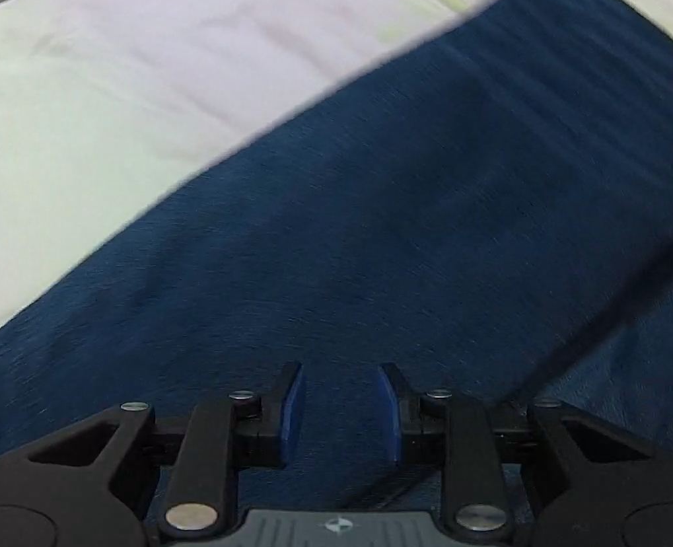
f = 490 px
What's the depth to pixel (235,291)? Tell me briefly.
=> The range from the camera to pixel (235,291) is 23.2 centimetres.
Determine the distance from pixel (662,176) to pixel (397,351). Tell me briefly.
=> Taking depth into account, pixel (662,176) and pixel (397,351) are 17.6 centimetres apart.
Quick check: how far is pixel (282,405) from pixel (205,521)? Tell me briefly.
=> Measured point to point, pixel (282,405) and pixel (205,521) are 4.8 centimetres apart.
From the camera, how far is pixel (51,323)? Tell me briefly.
=> The range from the camera to pixel (51,323) is 24.1 centimetres.
Compute the depth of pixel (397,351) in camera coordinates. Tell me briefly.
=> From where the picture was taken, pixel (397,351) is about 21.3 centimetres away.
Which is farther out, pixel (205,521) or pixel (337,121)? Tell me briefly.
=> Of pixel (205,521) and pixel (337,121), the more remote from the camera is pixel (337,121).
How far away from the viewer does pixel (282,405) sit? Tell me briefly.
=> From where the picture was taken, pixel (282,405) is about 10.8 centimetres away.
